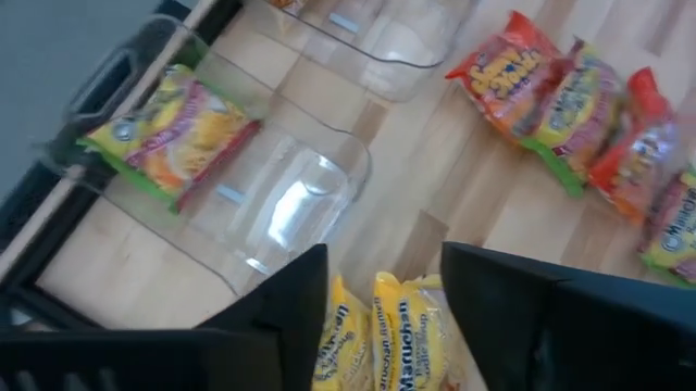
Is the yellow Creamy Chicken packet at (411,331) leftwards compared to the claw? True or false? -> false
How far forward of the tool tip is the orange packet at (508,75), along the tool axis? -> Roughly 33.2cm.
Per the end effector's camera, does it need to go up or down to point at the yellow Creamy Chicken packet at (411,331)? -> Shift down, then it points at the yellow Creamy Chicken packet at (411,331).
How big is the sideways gap from the hand to the orange packet at (508,75), and which way? -> Just about 16.9cm right.
on the wrist cam picture how far up or down is the orange packet at (508,75) from where the fingers aim -> Target offset 5.2cm up.
I need the approach-axis distance from the fingertips to the yellow Creamy Chicken packet at (411,331). -> Roughly 16.5cm.
